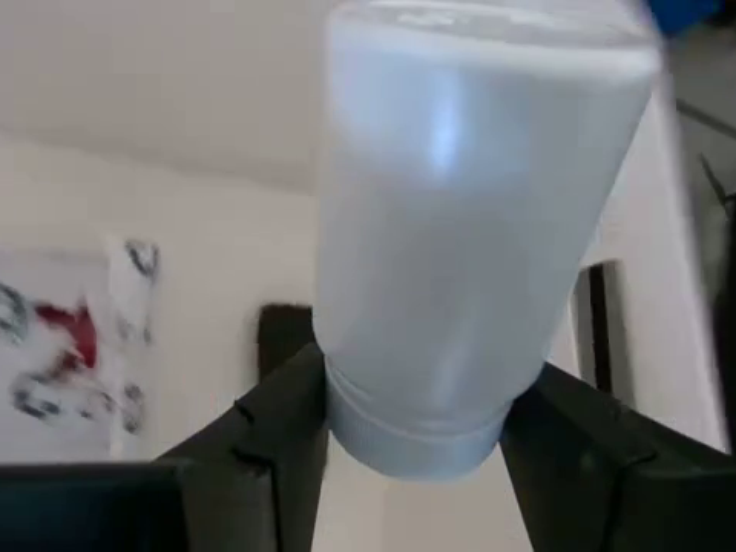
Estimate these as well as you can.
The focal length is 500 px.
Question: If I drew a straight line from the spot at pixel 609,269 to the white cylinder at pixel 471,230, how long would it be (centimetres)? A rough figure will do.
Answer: about 16 cm

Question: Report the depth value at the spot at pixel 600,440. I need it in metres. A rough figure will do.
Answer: about 0.06 m

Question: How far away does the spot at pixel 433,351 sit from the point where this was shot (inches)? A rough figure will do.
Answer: about 3 in

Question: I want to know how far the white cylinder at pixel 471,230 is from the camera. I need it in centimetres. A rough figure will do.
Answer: about 7 cm

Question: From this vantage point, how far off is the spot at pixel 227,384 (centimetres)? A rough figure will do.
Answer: about 30 cm

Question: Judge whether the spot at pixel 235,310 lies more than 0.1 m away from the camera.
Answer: yes

